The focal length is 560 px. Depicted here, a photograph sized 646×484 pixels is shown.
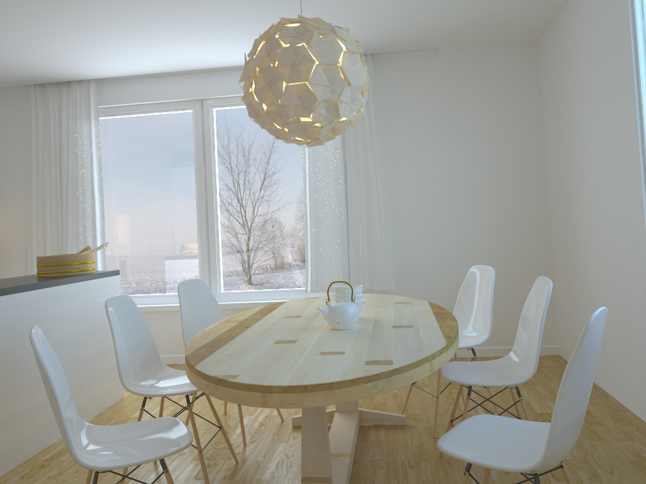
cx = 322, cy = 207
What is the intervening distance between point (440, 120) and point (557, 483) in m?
3.18

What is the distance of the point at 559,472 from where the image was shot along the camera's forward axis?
2.56 m

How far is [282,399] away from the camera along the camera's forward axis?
5.30ft

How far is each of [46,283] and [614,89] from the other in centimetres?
354

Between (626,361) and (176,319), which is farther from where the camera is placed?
(176,319)

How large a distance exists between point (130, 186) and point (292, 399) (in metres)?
4.23

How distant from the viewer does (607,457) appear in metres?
2.69

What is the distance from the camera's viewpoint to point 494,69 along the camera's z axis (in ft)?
16.1

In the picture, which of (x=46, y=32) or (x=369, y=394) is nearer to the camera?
(x=369, y=394)

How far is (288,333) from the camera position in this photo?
7.96 ft

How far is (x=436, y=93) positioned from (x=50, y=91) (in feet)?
11.9

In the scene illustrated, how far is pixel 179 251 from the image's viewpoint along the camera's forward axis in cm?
530

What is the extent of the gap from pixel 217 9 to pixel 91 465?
118 inches

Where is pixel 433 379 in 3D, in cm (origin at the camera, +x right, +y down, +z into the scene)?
(83, 130, 420)

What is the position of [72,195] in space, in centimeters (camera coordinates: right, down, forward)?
(-236, -11, 526)

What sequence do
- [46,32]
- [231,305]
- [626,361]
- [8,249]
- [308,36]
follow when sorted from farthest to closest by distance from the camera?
[8,249]
[231,305]
[46,32]
[626,361]
[308,36]

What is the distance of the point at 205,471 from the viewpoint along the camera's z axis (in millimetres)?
2488

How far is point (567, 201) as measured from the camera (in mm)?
4287

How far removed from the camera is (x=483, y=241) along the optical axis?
486 centimetres

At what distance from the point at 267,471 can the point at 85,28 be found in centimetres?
322

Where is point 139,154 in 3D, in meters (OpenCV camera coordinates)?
(-1.77, -0.51, 5.38)

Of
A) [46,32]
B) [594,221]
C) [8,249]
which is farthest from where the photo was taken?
[8,249]

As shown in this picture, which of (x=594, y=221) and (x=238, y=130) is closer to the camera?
(x=594, y=221)
